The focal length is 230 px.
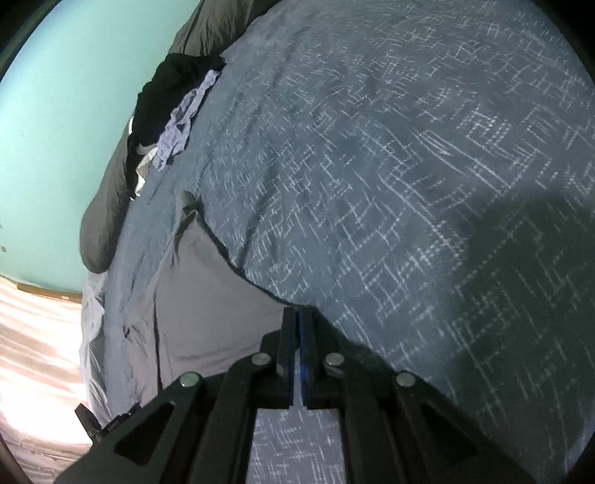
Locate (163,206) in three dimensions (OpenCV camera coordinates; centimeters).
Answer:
(-24.2, -9.2, 36.3)

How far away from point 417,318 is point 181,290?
211 millimetres

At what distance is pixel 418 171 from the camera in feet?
0.27

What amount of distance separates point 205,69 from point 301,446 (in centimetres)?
86.4

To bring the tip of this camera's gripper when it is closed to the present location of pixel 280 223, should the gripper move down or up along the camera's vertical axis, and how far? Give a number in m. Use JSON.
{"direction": "up", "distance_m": 0.057}

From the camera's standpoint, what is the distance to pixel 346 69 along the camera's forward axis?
0.13m

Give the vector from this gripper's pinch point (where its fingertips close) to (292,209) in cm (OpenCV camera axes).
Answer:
(-0.3, -6.5, 1.1)

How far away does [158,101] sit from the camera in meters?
0.56

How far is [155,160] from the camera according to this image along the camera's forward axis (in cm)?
52.0

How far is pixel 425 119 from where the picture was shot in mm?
84

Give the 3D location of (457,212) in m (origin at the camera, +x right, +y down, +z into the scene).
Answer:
(0.059, -0.016, 0.068)

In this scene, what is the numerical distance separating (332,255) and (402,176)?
0.166 ft

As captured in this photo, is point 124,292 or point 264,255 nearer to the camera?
point 264,255

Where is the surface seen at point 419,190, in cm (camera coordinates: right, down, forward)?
(5.1, -2.7, 8.1)

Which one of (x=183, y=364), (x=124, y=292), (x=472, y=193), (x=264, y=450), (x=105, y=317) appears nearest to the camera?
(x=472, y=193)

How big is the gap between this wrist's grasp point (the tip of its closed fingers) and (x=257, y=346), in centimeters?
3.1

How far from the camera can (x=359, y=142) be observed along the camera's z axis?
0.11m

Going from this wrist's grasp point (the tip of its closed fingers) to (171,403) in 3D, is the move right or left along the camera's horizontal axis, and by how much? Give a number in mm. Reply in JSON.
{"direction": "left", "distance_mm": 40}

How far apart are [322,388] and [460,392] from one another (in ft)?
0.15

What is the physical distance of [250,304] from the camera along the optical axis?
14.4 centimetres

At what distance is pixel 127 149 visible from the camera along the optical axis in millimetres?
633

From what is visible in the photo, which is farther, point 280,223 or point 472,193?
point 280,223

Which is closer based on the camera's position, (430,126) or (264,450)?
(430,126)

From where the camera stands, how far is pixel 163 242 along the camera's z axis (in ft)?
0.99

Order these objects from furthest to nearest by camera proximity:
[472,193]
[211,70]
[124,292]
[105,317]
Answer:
[105,317], [124,292], [211,70], [472,193]

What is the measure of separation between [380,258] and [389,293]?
0.01m

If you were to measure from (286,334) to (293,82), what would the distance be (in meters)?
0.22
